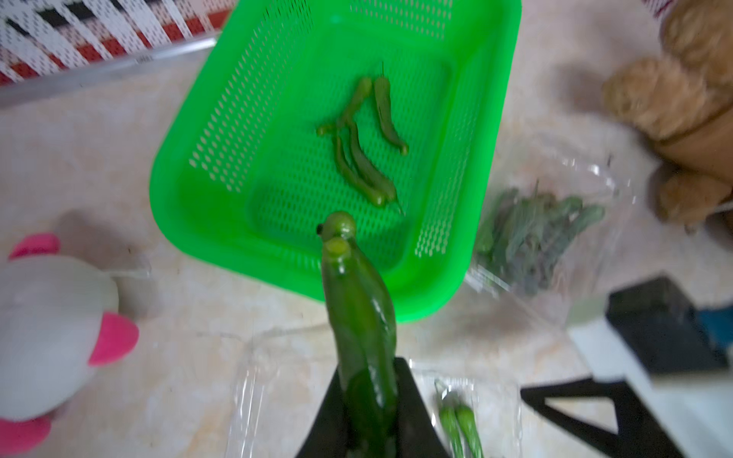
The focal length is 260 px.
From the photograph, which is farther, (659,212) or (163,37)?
(163,37)

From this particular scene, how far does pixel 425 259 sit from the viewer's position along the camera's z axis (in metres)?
0.246

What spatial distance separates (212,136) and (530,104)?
390mm

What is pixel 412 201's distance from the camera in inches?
12.04

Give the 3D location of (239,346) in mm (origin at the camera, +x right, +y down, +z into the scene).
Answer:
(-134, 117, 267)

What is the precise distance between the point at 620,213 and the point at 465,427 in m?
0.309

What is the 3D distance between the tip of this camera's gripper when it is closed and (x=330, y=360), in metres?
0.196

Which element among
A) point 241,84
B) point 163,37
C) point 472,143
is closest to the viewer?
point 472,143

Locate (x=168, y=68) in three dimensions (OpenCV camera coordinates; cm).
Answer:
(-26.2, -19.3, 33.5)

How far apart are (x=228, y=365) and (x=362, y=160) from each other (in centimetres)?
24.9

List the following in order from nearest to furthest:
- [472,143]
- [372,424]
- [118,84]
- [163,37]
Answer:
[372,424] < [472,143] < [118,84] < [163,37]

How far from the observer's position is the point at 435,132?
325 mm

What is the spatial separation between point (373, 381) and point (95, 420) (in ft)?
1.138

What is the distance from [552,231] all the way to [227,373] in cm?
37.1

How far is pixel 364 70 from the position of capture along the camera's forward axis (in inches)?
13.47

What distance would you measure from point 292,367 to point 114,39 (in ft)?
1.526

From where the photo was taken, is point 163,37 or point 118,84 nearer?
point 118,84

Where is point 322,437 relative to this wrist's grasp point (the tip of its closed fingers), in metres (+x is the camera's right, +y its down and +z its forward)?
(-0.011, -0.004, -0.035)

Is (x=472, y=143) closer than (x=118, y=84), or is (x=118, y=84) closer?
(x=472, y=143)

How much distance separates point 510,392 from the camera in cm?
27.4

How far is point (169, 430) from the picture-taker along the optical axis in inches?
9.78

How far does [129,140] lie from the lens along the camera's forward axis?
1.014 ft

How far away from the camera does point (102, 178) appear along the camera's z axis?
297 millimetres

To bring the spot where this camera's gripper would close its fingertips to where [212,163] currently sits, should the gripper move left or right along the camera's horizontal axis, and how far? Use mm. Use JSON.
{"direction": "left", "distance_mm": 148}

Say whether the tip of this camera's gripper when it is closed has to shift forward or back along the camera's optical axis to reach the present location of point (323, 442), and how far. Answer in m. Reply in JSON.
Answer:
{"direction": "back", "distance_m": 0.037}

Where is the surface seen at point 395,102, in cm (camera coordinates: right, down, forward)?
(3.6, -15.2, 33.5)

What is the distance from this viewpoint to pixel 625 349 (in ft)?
0.379
